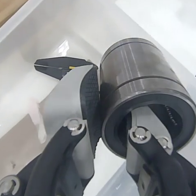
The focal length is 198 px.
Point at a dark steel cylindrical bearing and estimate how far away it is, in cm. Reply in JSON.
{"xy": [144, 88], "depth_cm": 10.4}
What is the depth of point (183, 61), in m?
0.27
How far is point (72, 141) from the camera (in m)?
0.09
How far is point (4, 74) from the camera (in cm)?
23.2
